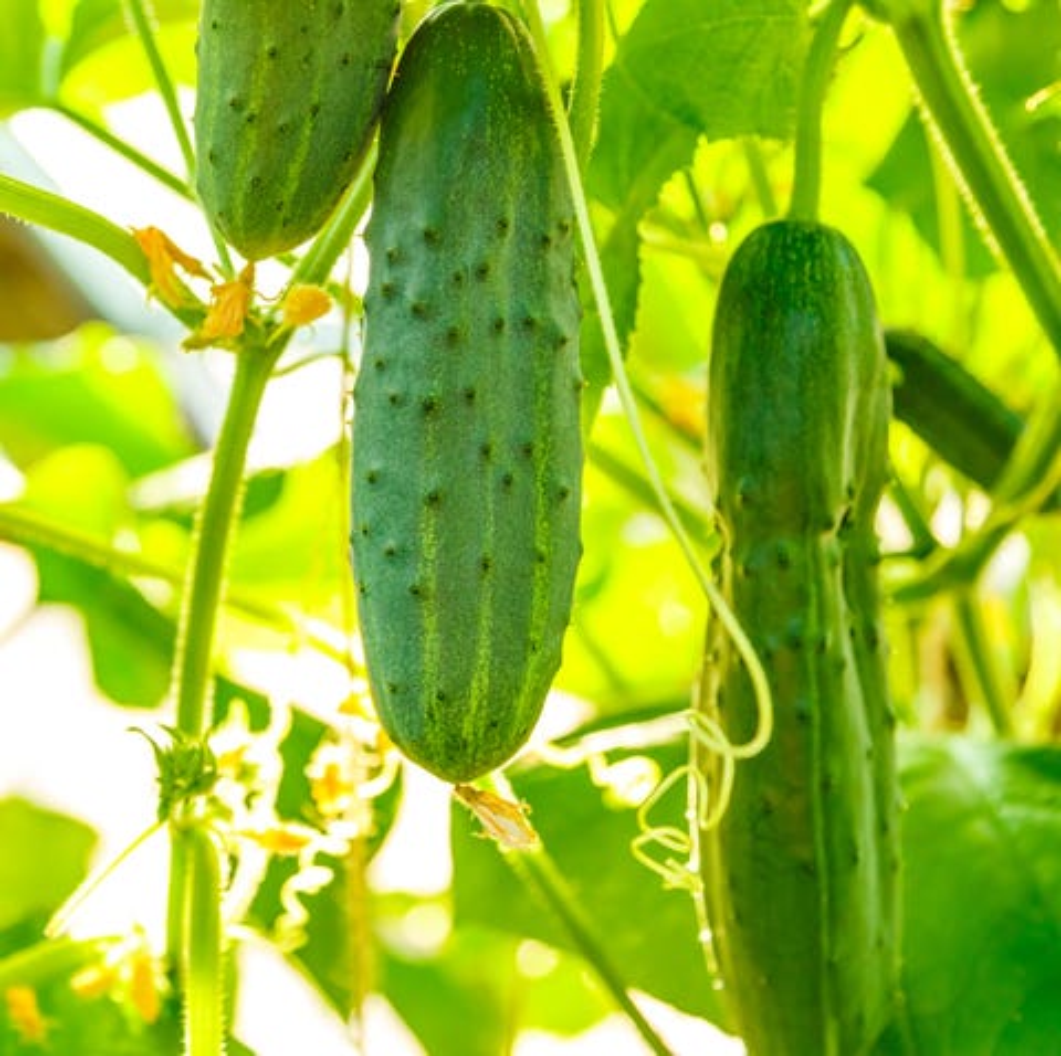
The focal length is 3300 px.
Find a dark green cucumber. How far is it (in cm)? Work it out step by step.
Pixel: (951, 409)
Edge pixels: (887, 332), (1002, 469)
Size in the image = sqrt((1002 - 887)^2 + (469 - 332)^2) = 179 px
Physical size: about 3.4 cm
Depth = focal length * physical size / size in the image = 3300 * 3.4 / 179 = 62.7 cm
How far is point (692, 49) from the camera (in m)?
0.58
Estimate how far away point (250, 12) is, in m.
0.49
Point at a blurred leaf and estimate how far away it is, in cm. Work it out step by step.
Pixel: (593, 878)
Edge pixels: (456, 807), (721, 1012)
Size in the image = sqrt((721 - 456)^2 + (1012 - 807)^2) = 335 px
Physical size: about 6.9 cm
Depth = focal length * physical size / size in the image = 3300 * 6.9 / 335 = 68.0 cm
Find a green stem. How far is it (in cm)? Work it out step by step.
Pixel: (213, 586)
Edge pixels: (173, 957), (248, 347)
Size in the image = sqrt((248 - 173)^2 + (957 - 347)^2) = 615 px
Physical size: about 10.6 cm
Depth = focal length * physical size / size in the image = 3300 * 10.6 / 615 = 56.9 cm
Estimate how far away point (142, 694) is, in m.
0.76
